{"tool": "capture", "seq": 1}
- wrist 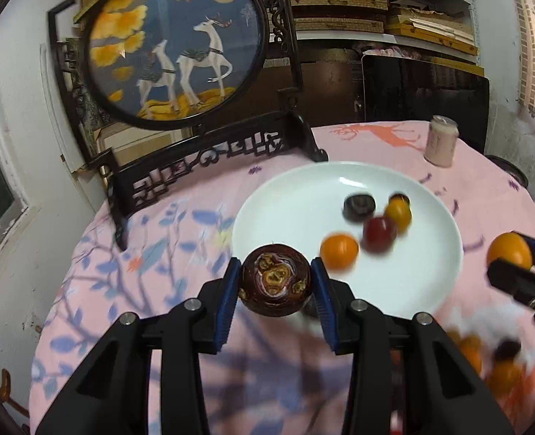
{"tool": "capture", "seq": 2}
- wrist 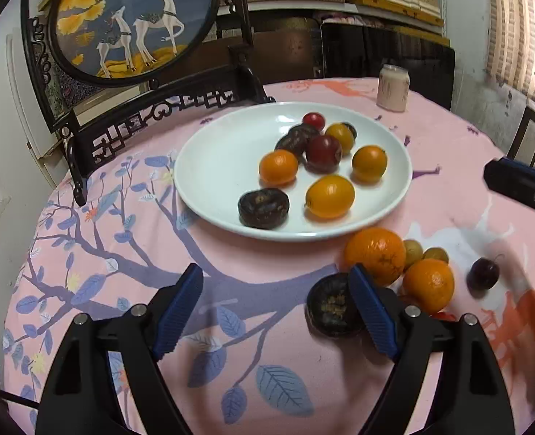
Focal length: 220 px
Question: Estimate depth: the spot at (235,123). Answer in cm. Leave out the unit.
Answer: 30

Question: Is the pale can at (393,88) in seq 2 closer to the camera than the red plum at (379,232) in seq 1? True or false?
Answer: false

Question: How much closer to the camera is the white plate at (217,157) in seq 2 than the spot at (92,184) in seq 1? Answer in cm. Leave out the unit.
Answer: 80

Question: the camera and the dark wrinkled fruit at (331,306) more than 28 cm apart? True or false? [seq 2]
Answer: false

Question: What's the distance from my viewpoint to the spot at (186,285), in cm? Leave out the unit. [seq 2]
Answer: 10

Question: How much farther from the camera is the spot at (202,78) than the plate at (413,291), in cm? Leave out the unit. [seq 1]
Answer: 12

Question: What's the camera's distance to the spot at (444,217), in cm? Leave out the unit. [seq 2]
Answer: 18

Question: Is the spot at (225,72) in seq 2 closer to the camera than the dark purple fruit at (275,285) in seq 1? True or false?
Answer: false

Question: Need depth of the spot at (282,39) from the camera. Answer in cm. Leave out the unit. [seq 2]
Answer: 82

